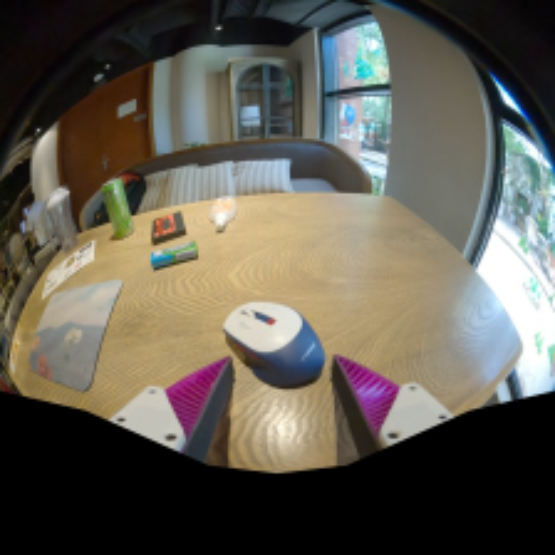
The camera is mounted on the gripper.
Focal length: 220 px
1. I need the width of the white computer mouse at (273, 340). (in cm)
~6.5 centimeters
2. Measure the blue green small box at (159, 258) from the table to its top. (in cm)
~2.3 centimeters
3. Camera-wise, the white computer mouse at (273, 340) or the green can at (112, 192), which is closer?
The white computer mouse
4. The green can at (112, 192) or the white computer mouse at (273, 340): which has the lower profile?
The white computer mouse
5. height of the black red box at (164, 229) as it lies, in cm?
~1.6 centimeters
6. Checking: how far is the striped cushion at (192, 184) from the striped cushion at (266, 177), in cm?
~43.9 centimeters
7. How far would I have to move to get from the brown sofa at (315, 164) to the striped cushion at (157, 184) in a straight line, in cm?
~109.3 centimeters
